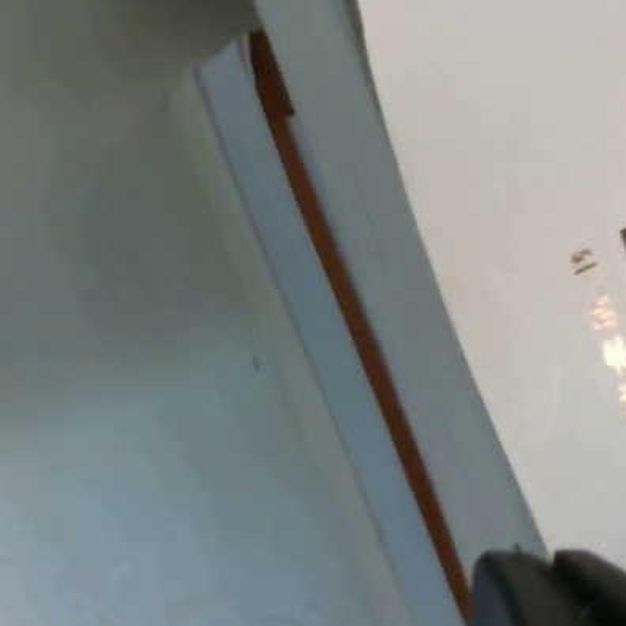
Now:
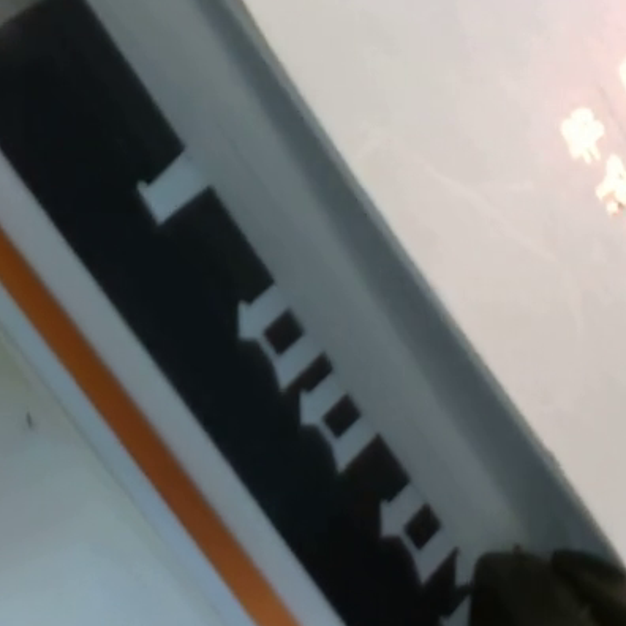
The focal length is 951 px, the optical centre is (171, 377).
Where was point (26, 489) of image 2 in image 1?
[247, 410]
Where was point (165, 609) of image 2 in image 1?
[328, 543]
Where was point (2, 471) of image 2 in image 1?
[233, 390]
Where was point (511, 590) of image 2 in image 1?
on the gripper
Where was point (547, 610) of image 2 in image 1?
on the gripper
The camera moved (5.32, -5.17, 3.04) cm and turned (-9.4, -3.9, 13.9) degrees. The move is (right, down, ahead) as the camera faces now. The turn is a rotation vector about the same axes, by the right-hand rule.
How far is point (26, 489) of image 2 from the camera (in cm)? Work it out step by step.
Match in image 1: (247, 410)
Lens distortion: small
Corrected for the turn = (247, 410) rotated by (9.4, 3.9, -13.9) degrees = (300, 227)
Parallax in x = 300 - 26 = 274 px
Pixels from centre = 300 - 171 = 129 px
Depth = (focal length × move right - pixels from centre × move ahead) / parallax = (951 × 5.32 - 129 × 3.04) / 274 = (5059.32 - 392.16) / 274 = 4667.16 / 274 = 17.0 cm
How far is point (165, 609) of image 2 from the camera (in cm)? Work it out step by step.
Match in image 1: (328, 543)
Lens distortion: small
Corrected for the turn = (328, 543) rotated by (9.4, 3.9, -13.9) degrees = (409, 338)
Parallax in y = 338 - 609 = -271 px
Pixels from centre = 338 - 377 = -39 px
Depth = (focal length × move down - pixels from centre × move ahead) / parallax = (951 × (-5.17) - (-39) × 3.04) / (-271) = (-4916.67 - (-118.56)) / (-271) = -4798.11 / (-271) = 17.7 cm
